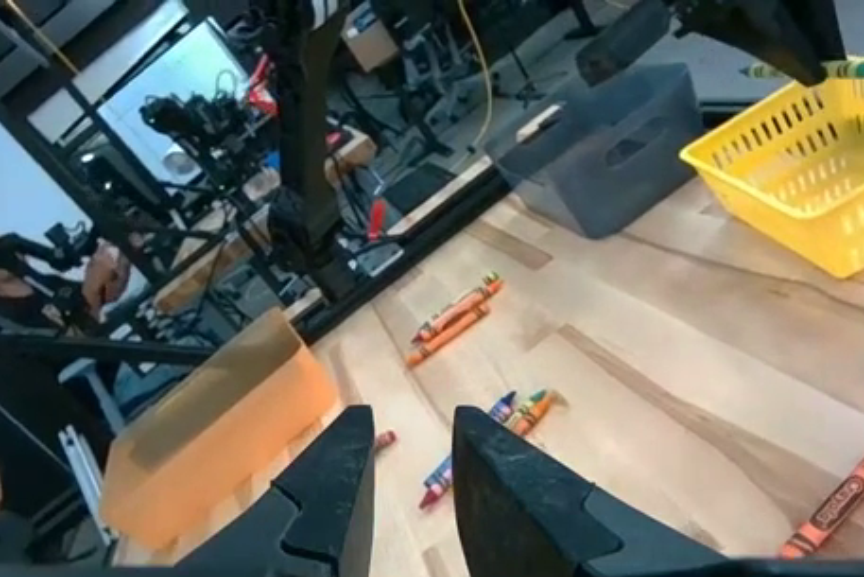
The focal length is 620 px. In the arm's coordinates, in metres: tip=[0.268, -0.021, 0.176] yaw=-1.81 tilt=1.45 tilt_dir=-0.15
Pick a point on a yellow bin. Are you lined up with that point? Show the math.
Yellow bin: pixel (838, 167)
Going straight down, the gripper lands: below the image
Offset right in the image ≈ 0.224 m
Offset up in the image ≈ 0.321 m
Image right, in the arm's axes = (cos(yaw), sin(yaw)) = (cos(-1.81), sin(-1.81)) = (-0.237, -0.972)
Image up, in the arm's axes = (-sin(yaw), cos(yaw)) = (0.972, -0.237)
Move = offset right × image right + offset up × image up = 0.224 × (-0.237, -0.972) + 0.321 × (0.972, -0.237) = (0.259, -0.294) m
Target = tip + move = (0.268, -0.021) + (0.259, -0.294) = (0.527, -0.315) m
Distance to move = √(0.259² + (-0.294)²) = 0.392 m
Lined up (within 0.02 m)? 0.392 ≥ 0.02, so no
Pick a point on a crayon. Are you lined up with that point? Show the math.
Crayon: pixel (810, 538)
Going straight down, the gripper lands: below the image
Offset right in the image ≈ 0.065 m
Offset up in the image ≈ 0.091 m
Image right, in the arm's axes = (cos(yaw), sin(yaw)) = (cos(-1.81), sin(-1.81)) = (-0.237, -0.972)
Image up, in the arm's axes = (-sin(yaw), cos(yaw)) = (0.972, -0.237)
Move = offset right × image right + offset up × image up = 0.065 × (-0.237, -0.972) + 0.091 × (0.972, -0.237) = (0.073, -0.085) m
Target = tip + move = (0.268, -0.021) + (0.073, -0.085) = (0.341, -0.106) m
Distance to move = √(0.073² + (-0.085)²) = 0.112 m
Lined up (within 0.02 m)? 0.112 ≥ 0.02, so no
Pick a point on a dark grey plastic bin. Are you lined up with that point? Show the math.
Dark grey plastic bin: pixel (594, 167)
Going straight down, the gripper lands: below the image
Offset right in the image ≈ 0.106 m
Offset up in the image ≈ 0.409 m
Image right, in the arm's axes = (cos(yaw), sin(yaw)) = (cos(-1.81), sin(-1.81)) = (-0.237, -0.972)
Image up, in the arm's axes = (-sin(yaw), cos(yaw)) = (0.972, -0.237)
Move = offset right × image right + offset up × image up = 0.106 × (-0.237, -0.972) + 0.409 × (0.972, -0.237) = (0.372, -0.200) m
Target = tip + move = (0.268, -0.021) + (0.372, -0.200) = (0.640, -0.221) m
Distance to move = √(0.372² + (-0.200)²) = 0.422 m
Lined up (within 0.02 m)? 0.422 ≥ 0.02, so no
